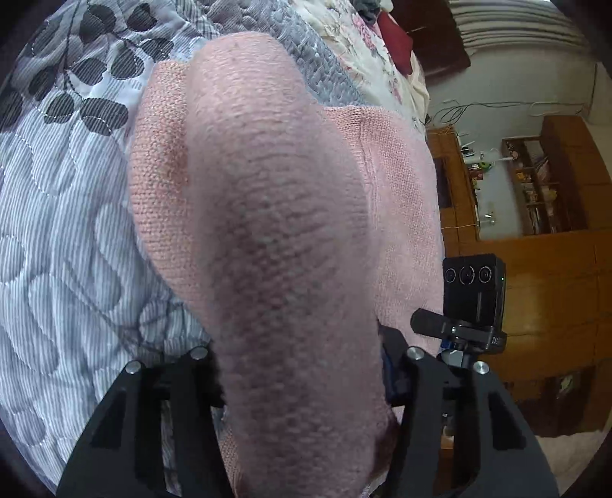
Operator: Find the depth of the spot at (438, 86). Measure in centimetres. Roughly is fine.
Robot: 144 cm
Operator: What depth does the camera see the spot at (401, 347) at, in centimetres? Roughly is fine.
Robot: 9 cm
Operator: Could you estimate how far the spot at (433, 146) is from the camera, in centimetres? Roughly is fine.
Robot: 192 cm
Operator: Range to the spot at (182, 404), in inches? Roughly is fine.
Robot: 2 in
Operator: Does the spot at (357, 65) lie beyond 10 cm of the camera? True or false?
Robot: true
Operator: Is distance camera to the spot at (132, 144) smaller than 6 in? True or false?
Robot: true
